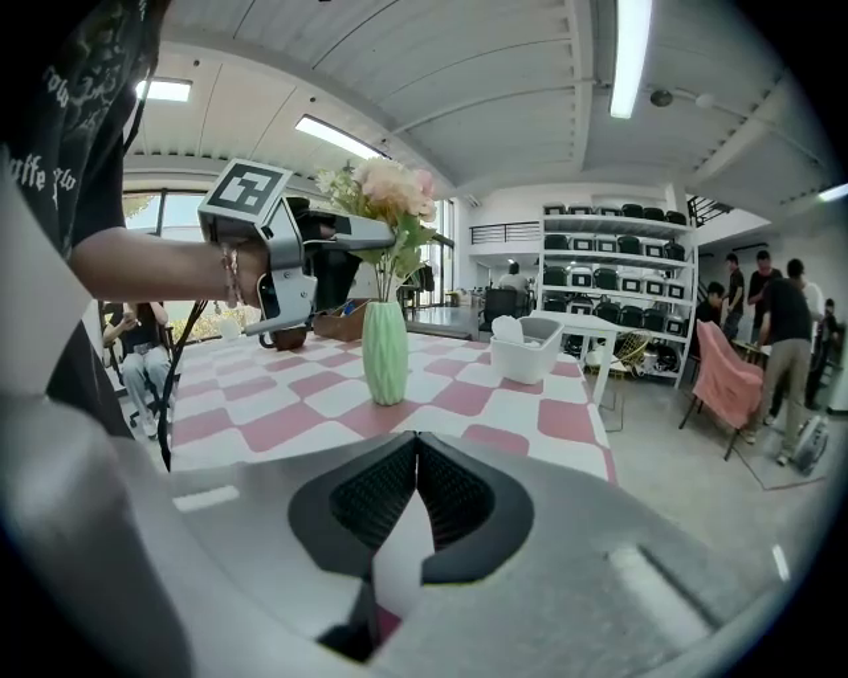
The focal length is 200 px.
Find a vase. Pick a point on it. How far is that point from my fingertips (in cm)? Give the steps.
Where the fingertips would meet: at (408, 428), depth: about 10.7 cm
Vase: at (384, 351), depth: about 21.5 cm
Forward = object depth - fingertip depth = 21.5 - 10.7 = 10.8 cm
Right of the fingertips: about -3.2 cm
Down from the fingertips: about -3.5 cm
Straight-line distance = sqrt(forward^2 + right^2 + down^2) = sqrt(10.8^2 + (-3.2)^2 + (-3.5)^2) = 11.8 cm
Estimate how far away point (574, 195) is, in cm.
336.0
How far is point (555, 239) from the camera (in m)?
1.95
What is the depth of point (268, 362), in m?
0.36
